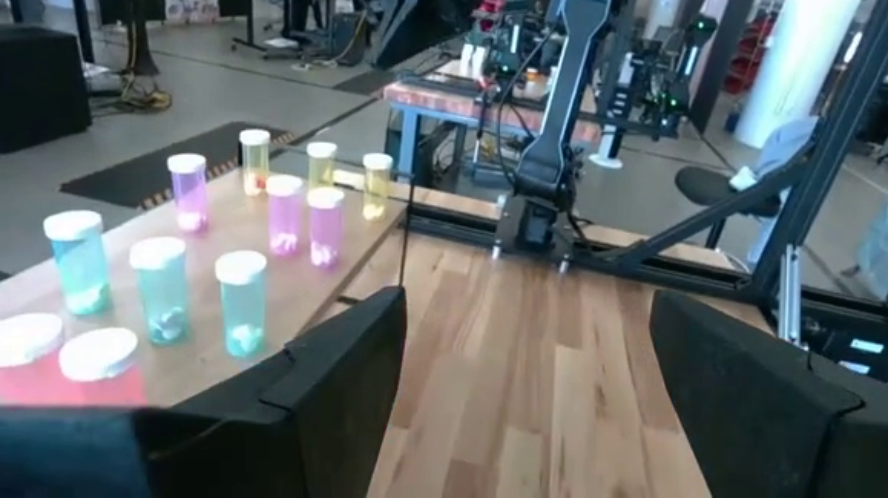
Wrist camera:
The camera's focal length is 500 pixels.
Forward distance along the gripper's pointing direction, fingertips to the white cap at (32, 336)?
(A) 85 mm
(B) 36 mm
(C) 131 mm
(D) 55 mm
A

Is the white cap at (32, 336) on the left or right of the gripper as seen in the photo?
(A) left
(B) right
A

